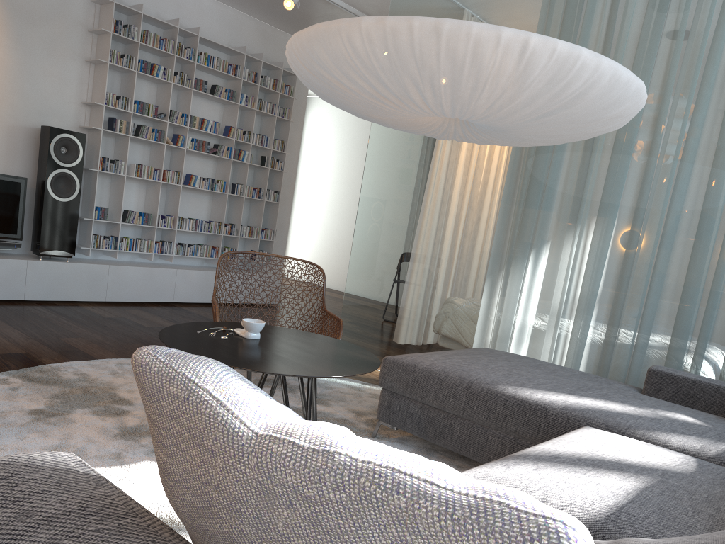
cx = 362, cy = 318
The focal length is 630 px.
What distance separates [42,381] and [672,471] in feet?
8.89

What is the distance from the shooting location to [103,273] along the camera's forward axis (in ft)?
16.9

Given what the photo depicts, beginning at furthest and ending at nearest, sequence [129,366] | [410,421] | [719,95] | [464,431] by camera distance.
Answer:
1. [129,366]
2. [719,95]
3. [410,421]
4. [464,431]

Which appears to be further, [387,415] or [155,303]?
[155,303]

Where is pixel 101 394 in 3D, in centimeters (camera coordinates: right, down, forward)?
(-123, 36, 295)

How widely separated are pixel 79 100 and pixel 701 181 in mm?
4548

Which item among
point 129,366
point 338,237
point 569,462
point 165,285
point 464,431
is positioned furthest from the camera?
point 338,237

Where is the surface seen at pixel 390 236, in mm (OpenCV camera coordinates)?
(194, -569, 4338)

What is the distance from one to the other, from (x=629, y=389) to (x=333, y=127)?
23.5ft

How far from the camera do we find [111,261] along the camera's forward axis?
5477mm

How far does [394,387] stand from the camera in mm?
2874

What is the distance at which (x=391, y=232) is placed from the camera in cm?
433

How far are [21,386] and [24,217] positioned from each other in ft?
8.47

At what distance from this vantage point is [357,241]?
4531 mm

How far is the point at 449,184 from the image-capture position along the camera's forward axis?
4.03 metres

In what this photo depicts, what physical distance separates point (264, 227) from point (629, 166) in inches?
165

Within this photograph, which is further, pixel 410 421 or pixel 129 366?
pixel 129 366

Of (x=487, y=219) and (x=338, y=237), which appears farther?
(x=338, y=237)

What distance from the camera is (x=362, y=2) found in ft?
17.1

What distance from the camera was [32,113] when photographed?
4.81 meters

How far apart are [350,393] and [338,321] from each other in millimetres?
440

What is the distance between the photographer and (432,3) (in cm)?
410

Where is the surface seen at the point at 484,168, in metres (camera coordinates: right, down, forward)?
(0.75, -0.93, 3.86)
